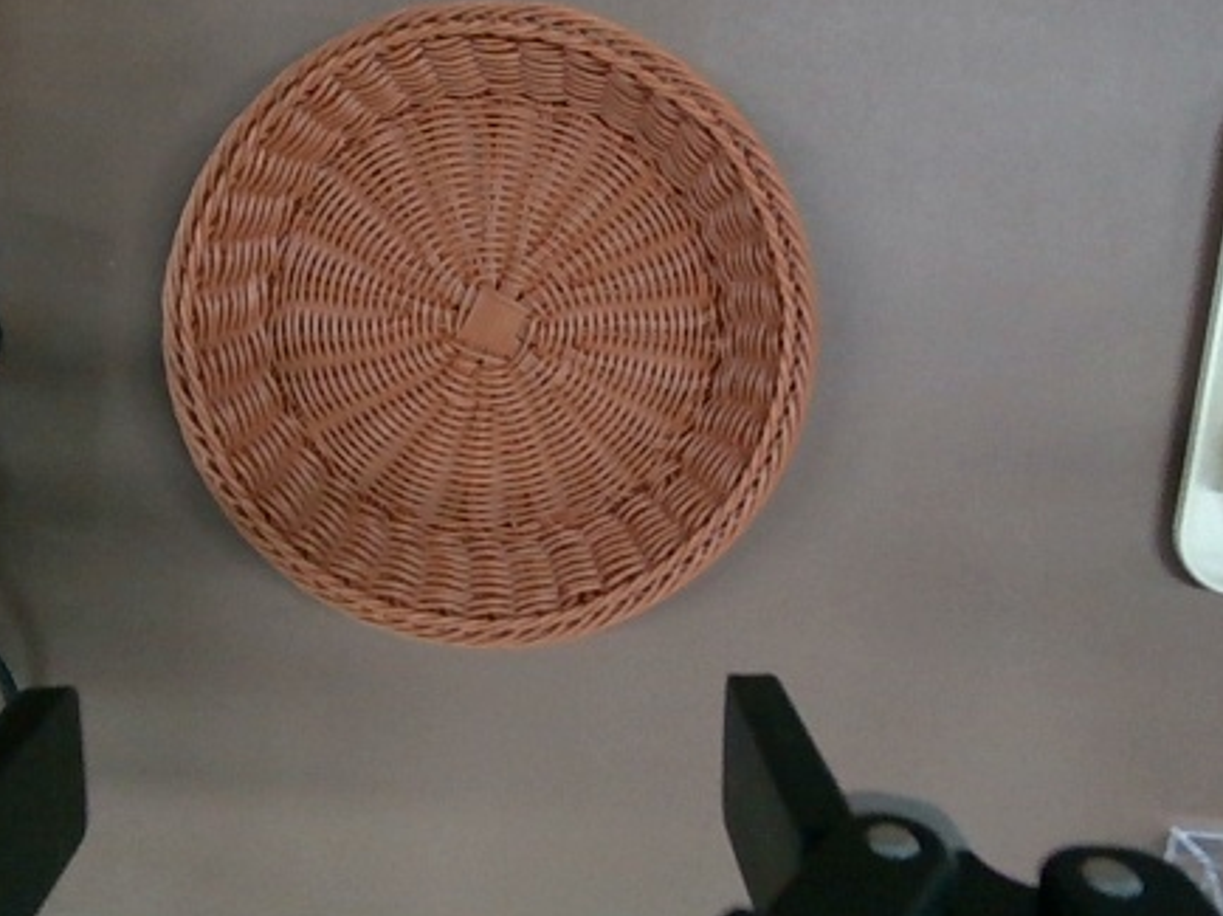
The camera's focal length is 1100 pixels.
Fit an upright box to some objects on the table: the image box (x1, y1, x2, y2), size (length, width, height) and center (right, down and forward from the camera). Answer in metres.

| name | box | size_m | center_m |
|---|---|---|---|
| round wicker basket | [163, 3, 817, 645] | [0.283, 0.282, 0.061] | [-0.056, -0.062, 0.513] |

